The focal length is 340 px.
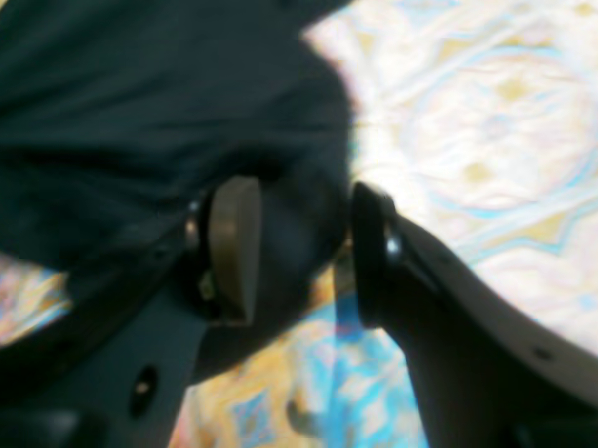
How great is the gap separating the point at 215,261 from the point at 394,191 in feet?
0.407

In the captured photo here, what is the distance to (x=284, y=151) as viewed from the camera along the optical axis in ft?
0.603

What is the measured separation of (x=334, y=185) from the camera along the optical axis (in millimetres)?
175

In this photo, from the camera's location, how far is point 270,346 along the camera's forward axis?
187mm

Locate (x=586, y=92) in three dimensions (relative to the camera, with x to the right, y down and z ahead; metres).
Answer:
(0.132, -0.060, 0.155)

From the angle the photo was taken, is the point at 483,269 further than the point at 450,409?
Yes

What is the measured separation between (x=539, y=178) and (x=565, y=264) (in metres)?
0.040

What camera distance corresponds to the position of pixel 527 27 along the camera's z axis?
169 mm

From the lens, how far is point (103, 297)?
6.9 centimetres

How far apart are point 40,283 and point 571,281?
1.257 ft

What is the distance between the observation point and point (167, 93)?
8.68 inches

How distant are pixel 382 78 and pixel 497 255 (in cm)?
11.4

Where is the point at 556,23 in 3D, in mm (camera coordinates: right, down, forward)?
(126, -98, 165)

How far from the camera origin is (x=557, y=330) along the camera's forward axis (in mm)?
146

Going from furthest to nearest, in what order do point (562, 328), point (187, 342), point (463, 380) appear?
point (562, 328) → point (187, 342) → point (463, 380)

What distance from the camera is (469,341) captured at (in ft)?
0.202

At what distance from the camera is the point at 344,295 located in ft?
0.561

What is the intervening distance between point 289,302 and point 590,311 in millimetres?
131

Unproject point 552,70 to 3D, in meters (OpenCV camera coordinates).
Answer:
(0.121, -0.074, 0.162)

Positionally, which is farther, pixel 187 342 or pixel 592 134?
pixel 592 134

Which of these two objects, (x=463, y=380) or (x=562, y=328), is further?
(x=562, y=328)

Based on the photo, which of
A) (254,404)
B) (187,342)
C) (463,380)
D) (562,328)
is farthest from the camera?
(254,404)
